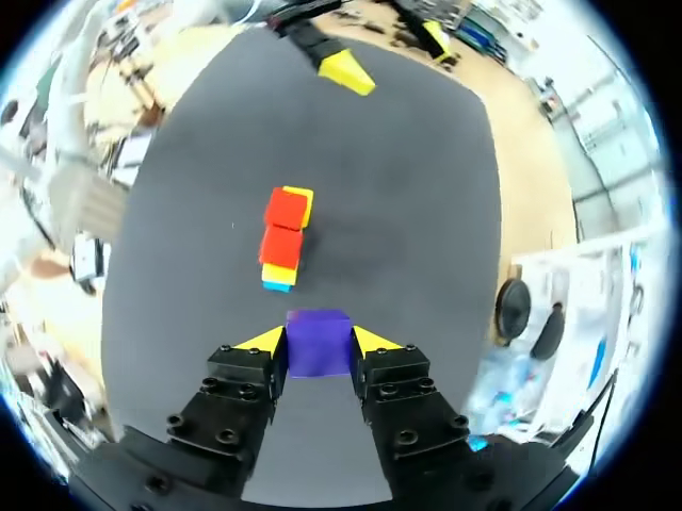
<question>After mirroring the image left-to-right, which would appear higher, the purple cube at [318, 334] or the red cube at [285, 212]?
Options: the red cube | the purple cube</question>
<answer>the red cube</answer>
<question>If you moved straight from the lens to each object at the same pace, which trip, to the yellow cube at [273, 274] or the purple cube at [318, 334], would be slower?
Options: the yellow cube | the purple cube</question>
<answer>the yellow cube</answer>
